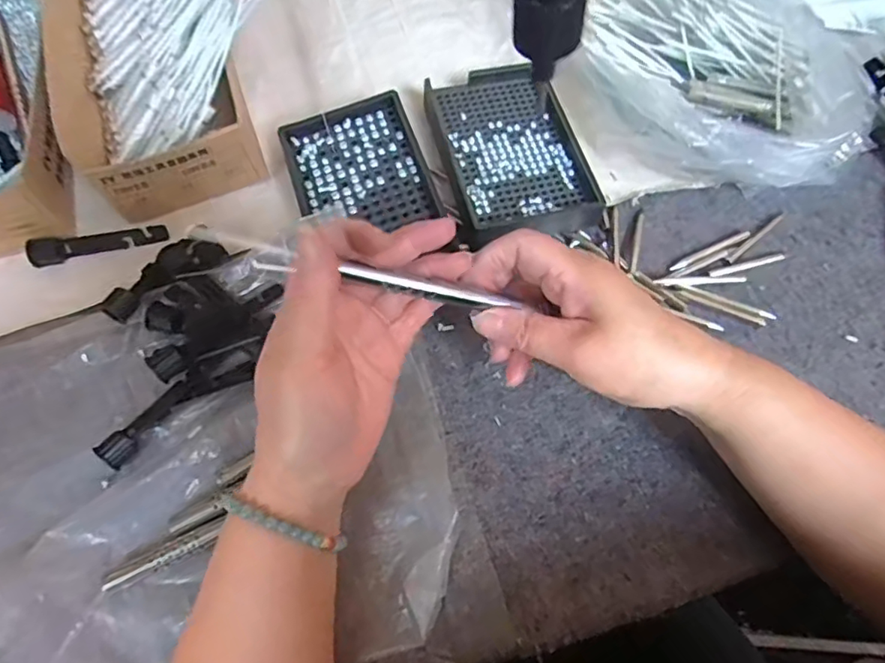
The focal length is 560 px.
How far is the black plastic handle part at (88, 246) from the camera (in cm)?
37.2
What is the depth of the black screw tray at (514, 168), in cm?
39.5
